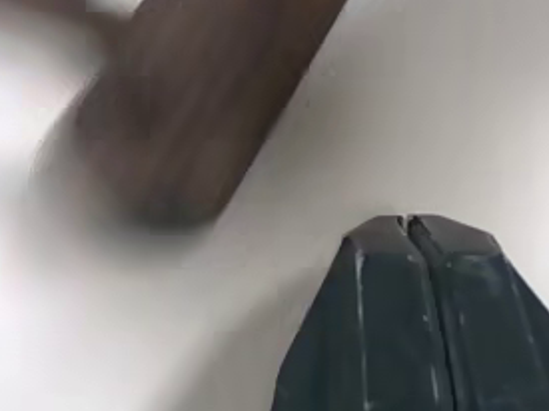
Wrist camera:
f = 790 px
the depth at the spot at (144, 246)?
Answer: It's about 4.4 inches away.
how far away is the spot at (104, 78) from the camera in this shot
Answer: I'd say 4.0 inches.
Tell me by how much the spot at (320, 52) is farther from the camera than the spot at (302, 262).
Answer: Approximately 0.8 inches.
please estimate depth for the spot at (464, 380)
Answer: It's roughly 2.6 inches from the lens.
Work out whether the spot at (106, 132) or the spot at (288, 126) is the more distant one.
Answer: The spot at (288, 126) is deeper.
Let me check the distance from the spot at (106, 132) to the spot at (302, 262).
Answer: It's about 1.2 inches.
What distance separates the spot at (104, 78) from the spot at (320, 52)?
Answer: Best guess: 1.6 inches.
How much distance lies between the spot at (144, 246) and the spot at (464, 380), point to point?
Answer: Roughly 2.3 inches.
